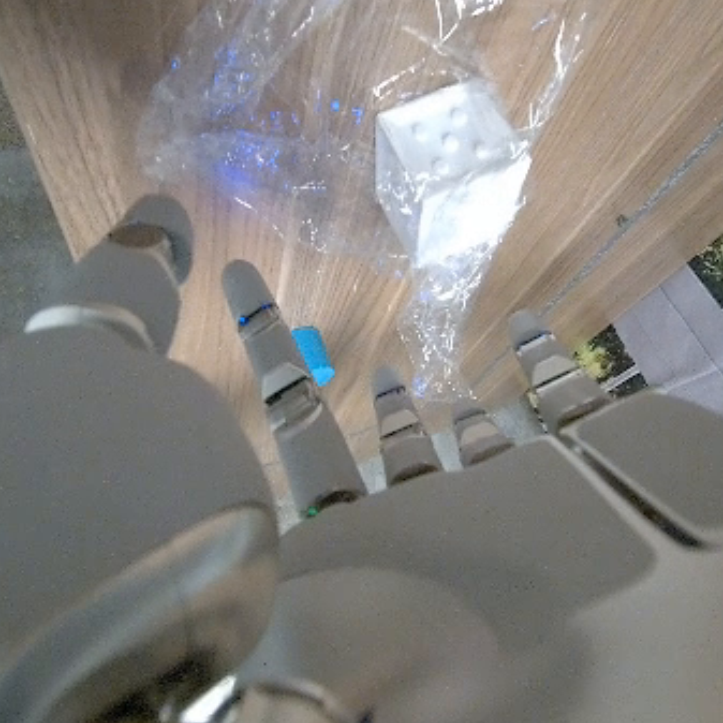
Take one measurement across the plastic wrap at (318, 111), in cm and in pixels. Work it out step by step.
Actual size ~ 15.0 cm
Edges: (172, 60), (520, 182)
Apparent size = sqrt((520 - 172)**2 + (182 - 60)**2) = 369 px
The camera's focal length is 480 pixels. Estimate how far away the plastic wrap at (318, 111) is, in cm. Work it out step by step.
Distance from the camera = focal length * actual size / apparent size = 480 * 15.0 / 369 = 19.5 cm
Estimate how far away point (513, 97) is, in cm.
25.3
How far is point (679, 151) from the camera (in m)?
0.381
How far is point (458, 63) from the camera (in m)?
0.220
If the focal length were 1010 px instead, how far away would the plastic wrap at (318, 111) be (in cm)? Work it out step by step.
Distance from the camera = focal length * actual size / apparent size = 1010 * 15.0 / 369 = 41.1 cm
